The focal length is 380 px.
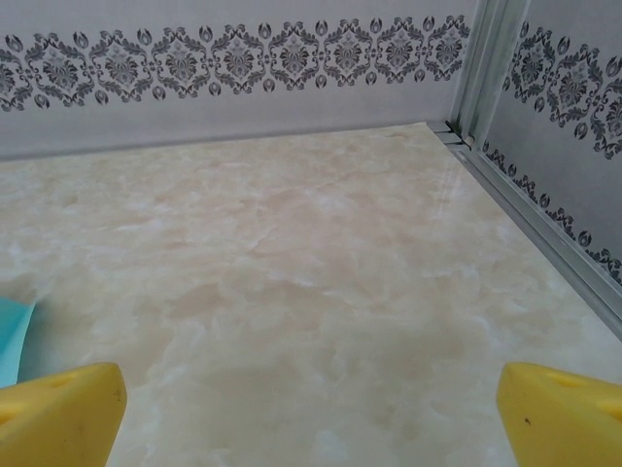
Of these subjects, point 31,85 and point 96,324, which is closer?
point 96,324

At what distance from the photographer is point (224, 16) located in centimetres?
33.2

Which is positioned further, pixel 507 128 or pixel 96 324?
pixel 507 128

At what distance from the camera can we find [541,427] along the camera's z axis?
78 mm

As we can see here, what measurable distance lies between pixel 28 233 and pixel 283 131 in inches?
9.69

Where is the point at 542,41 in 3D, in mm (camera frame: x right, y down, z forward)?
(201, -170, 327)

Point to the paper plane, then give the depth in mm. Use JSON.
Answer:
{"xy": [14, 336], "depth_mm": 212}

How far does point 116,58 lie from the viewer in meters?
0.34

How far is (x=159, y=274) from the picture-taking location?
0.25 metres

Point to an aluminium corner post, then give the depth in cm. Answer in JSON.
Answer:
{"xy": [479, 67], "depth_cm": 38.5}

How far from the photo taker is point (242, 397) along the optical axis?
0.20 metres

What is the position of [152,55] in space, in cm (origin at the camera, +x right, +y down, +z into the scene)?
(-14.3, -16.3, 34.0)

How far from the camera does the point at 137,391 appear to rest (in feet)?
0.64

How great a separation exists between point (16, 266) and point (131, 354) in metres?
0.12

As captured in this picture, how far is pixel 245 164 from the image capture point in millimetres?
356

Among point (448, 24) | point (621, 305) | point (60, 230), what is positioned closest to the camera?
point (621, 305)

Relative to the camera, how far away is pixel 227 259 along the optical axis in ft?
0.88

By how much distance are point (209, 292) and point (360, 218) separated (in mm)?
131

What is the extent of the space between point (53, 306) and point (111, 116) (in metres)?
0.21
